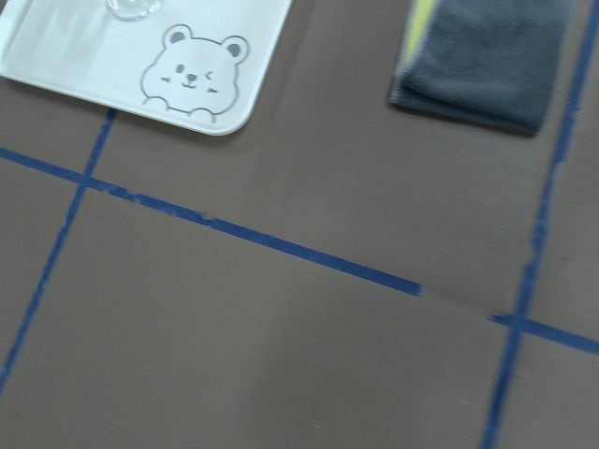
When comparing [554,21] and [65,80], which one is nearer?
[554,21]

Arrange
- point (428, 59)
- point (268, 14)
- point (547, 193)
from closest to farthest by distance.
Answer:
1. point (547, 193)
2. point (428, 59)
3. point (268, 14)

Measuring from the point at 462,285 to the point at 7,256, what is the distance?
0.415m

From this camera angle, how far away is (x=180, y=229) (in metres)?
0.387

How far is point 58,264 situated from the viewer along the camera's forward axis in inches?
15.86

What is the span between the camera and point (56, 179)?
422mm

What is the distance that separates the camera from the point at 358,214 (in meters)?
0.361

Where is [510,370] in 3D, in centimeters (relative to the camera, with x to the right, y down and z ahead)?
(15.3, 10.8, 31.6)

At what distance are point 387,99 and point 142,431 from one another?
348mm

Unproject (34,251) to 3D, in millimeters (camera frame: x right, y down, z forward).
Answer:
(-253, 27, 411)

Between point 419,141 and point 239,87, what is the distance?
173mm

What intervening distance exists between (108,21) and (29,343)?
0.328 meters

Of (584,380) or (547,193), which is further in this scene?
(547,193)

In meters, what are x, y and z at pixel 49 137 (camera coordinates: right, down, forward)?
(-0.253, -0.086, 0.434)

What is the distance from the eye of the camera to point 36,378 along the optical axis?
0.383m

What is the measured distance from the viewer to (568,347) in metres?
0.311

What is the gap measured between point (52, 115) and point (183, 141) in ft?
0.492

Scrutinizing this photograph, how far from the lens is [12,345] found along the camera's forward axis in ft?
1.292

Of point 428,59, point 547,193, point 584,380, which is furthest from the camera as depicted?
point 428,59

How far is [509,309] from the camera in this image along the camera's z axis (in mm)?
324

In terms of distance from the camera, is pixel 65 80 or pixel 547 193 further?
pixel 65 80

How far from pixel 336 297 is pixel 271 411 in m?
0.102

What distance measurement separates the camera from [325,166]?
0.376 m
